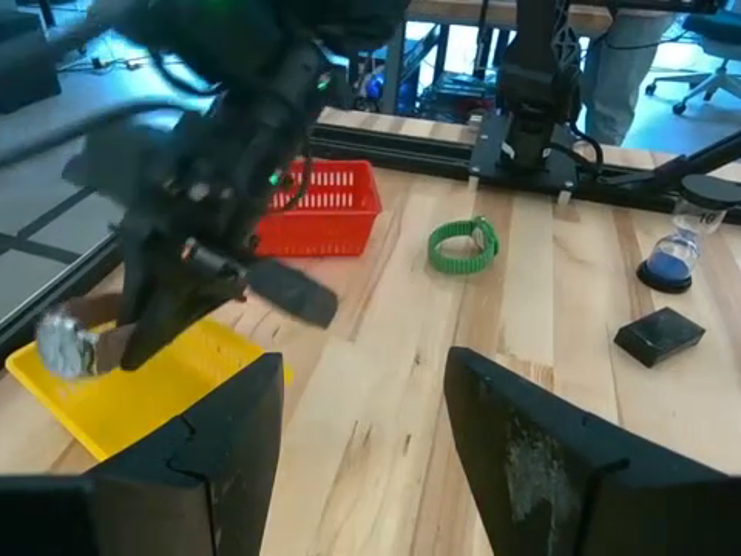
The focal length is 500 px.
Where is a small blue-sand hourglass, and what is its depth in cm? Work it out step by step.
Location: (710, 195)
Endpoints: (662, 291), (718, 179)
Span in the image = √((718 - 662)² + (291 - 179)²) = 125 px
True span ≈ 10.7 cm
Distance from the camera = focal length · true span / span in the image = 500 · 10.7 / 125 = 42.8 cm
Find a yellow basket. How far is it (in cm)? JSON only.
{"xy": [113, 408], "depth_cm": 35.3}
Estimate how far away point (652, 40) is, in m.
1.528
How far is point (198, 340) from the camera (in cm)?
36.4
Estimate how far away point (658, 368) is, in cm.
38.9
